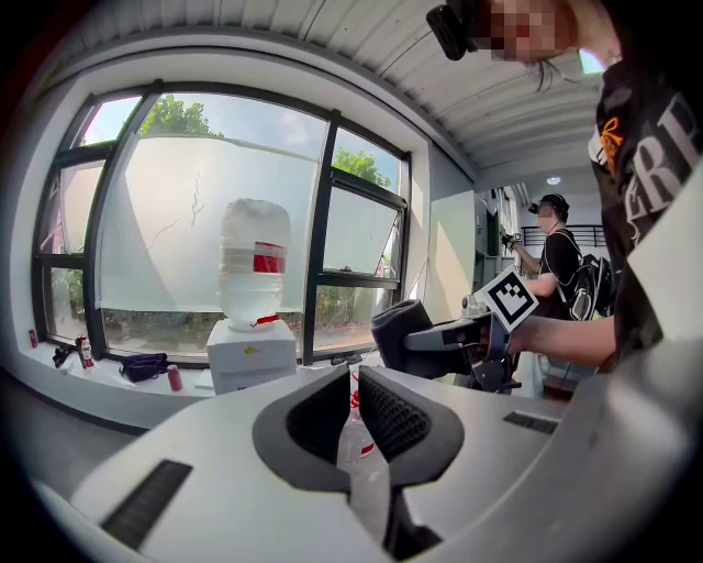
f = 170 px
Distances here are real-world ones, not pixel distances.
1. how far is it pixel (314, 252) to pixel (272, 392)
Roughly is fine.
1.2 metres.
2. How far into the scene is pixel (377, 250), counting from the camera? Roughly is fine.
1.5 metres.
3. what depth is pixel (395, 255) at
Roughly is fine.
1.7 metres.
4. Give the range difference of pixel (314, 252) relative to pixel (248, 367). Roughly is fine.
0.7 metres.
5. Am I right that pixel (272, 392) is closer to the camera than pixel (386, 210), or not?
Yes.
